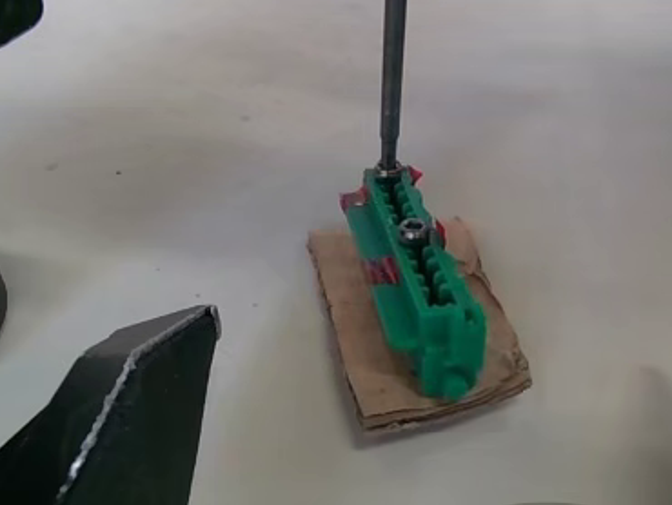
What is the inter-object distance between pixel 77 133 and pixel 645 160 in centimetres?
12.9

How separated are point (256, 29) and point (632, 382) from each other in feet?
0.499

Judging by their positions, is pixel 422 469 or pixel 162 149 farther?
pixel 162 149

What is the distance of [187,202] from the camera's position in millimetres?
150

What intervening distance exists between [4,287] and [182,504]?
0.061 metres

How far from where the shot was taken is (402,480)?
0.098 metres

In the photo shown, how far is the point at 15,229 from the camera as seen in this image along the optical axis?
5.71 inches

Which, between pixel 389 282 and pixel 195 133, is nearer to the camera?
pixel 389 282

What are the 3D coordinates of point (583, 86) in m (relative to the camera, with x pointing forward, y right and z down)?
(0.185, 0.065, -0.044)

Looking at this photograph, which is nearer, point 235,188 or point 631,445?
point 631,445

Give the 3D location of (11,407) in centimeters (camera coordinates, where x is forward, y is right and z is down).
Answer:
(11.1, -4.8, 2.3)

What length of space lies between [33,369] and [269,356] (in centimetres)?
3.7

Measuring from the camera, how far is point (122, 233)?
0.468 feet

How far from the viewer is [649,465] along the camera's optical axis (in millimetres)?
97

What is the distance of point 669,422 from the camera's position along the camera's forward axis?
103 millimetres

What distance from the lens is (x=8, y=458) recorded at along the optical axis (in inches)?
2.58

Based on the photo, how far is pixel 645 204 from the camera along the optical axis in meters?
0.144

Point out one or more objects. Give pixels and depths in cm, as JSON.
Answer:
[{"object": "small green block", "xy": [415, 284], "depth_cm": 10.7}, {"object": "tan card", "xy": [373, 366], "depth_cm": 11.1}]
